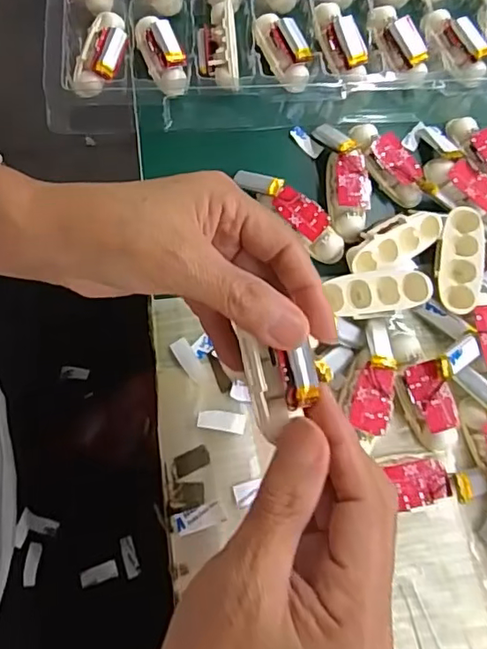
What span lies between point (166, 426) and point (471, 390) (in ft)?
0.571

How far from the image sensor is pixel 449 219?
348 mm

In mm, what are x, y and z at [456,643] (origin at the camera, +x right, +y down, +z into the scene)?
(103, 146, 337)

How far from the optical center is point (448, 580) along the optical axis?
0.341 m

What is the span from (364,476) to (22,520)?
311 mm

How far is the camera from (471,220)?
34.5cm

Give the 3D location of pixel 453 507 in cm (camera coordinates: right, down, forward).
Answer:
(11.2, 8.9, 34.8)

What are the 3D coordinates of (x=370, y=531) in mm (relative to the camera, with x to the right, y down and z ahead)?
(44, 68, 230)

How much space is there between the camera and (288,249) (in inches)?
9.59

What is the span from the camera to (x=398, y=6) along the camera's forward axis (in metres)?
0.365

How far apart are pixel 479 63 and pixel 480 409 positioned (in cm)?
22.9

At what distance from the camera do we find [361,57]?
13.42 inches

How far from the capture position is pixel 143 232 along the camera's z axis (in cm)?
22.0

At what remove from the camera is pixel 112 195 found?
0.751ft

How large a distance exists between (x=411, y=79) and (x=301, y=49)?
79mm

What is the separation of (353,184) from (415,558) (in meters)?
0.207

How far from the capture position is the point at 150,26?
0.330 m

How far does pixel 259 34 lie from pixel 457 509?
0.315m
